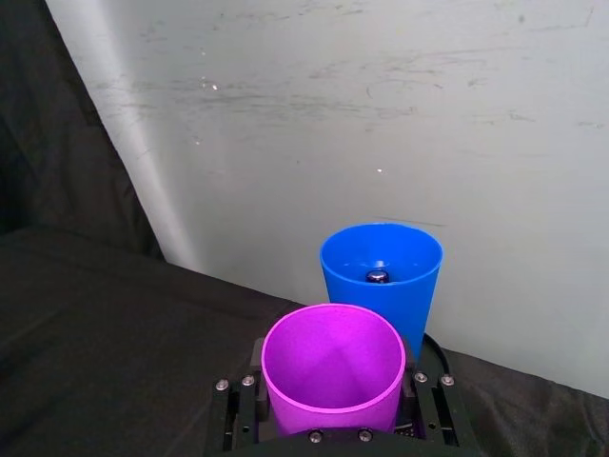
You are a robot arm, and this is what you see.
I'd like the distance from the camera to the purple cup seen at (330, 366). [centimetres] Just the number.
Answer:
14.8
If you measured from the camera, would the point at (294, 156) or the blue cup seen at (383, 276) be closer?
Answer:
blue cup seen at (383, 276)
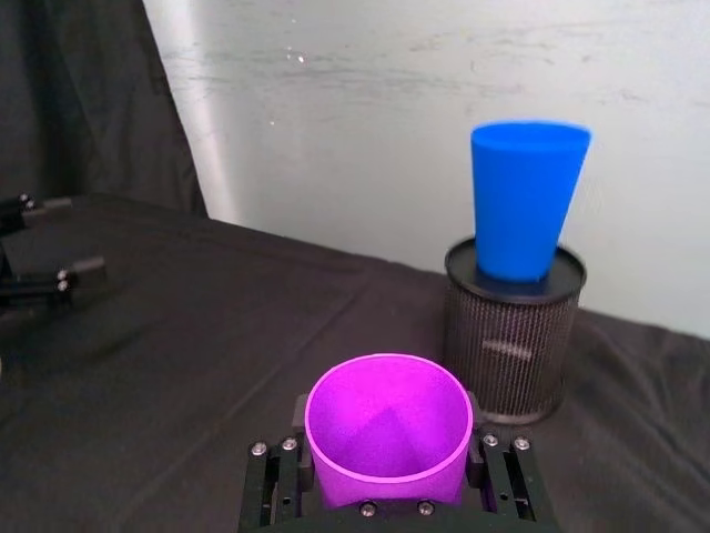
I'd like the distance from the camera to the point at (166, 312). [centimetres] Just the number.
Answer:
41.6
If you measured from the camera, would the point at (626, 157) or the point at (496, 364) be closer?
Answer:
point at (496, 364)
